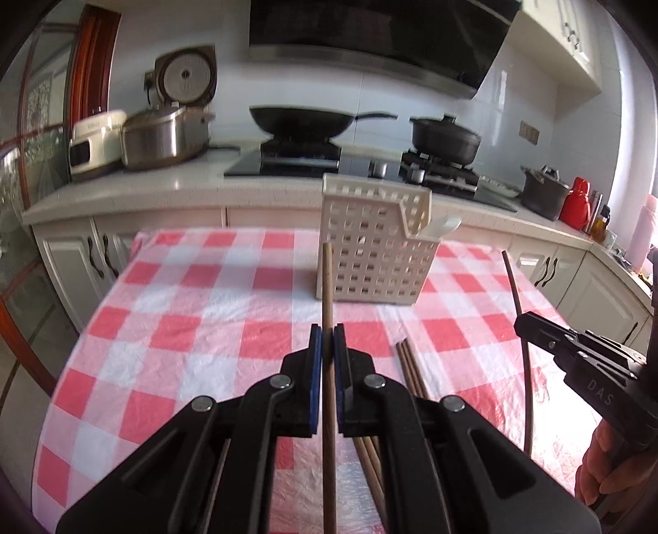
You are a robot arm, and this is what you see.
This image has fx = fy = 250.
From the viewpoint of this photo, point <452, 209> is 488 mm away.
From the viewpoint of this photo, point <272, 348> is 259 mm away.
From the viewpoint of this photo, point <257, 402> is 66 mm away.
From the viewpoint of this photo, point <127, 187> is 434 mm away.
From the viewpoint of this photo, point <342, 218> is 266 mm away.
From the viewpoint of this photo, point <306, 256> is 424 mm away.
